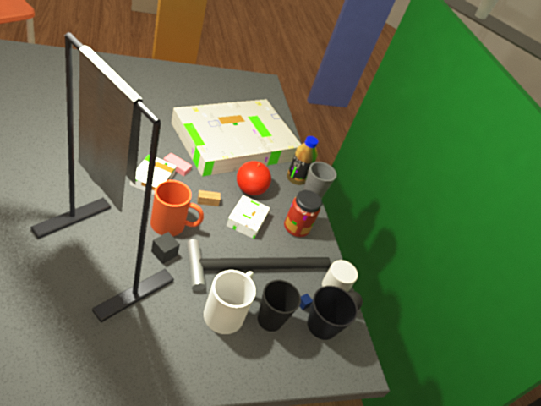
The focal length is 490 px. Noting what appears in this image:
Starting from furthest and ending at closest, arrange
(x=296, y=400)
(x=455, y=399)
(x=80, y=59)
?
(x=455, y=399) → (x=296, y=400) → (x=80, y=59)

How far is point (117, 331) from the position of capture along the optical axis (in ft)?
2.856

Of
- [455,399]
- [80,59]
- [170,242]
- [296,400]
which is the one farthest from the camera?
[455,399]

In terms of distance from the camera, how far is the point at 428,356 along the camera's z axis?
1.387m

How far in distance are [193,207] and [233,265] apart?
145 mm

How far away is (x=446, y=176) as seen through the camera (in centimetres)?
134.3

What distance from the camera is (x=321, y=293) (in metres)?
0.976

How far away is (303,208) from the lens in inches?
42.60

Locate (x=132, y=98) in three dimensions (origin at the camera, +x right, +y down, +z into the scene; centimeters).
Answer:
(-18.5, -14.0, 65.5)

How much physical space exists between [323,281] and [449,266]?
17.43 inches

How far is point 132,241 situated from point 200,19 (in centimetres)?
193.0

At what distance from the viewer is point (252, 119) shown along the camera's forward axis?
133.2 cm

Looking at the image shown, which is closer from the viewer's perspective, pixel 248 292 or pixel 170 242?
pixel 248 292

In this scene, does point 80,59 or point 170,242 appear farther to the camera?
point 170,242

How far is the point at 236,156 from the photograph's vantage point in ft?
3.968

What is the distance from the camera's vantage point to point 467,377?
4.056 ft

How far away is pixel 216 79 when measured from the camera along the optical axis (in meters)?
1.518

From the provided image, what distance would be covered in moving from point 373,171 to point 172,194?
871 millimetres

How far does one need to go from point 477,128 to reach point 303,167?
0.447m

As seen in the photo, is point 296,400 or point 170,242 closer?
point 296,400

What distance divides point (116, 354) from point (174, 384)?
0.113 m

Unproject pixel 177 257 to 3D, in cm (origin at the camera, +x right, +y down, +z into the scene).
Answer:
(-19.4, 11.3, 101.6)

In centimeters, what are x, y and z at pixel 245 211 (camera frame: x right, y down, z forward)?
(-5.7, 1.8, 111.9)
